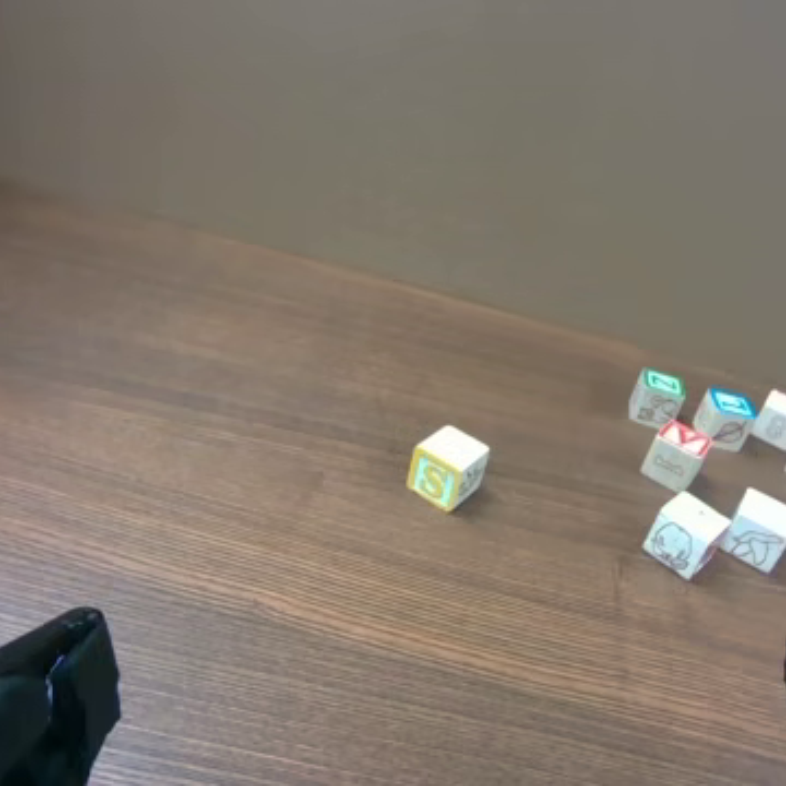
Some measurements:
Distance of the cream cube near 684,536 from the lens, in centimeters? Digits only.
37.0

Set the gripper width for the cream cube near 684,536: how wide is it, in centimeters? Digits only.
3.2

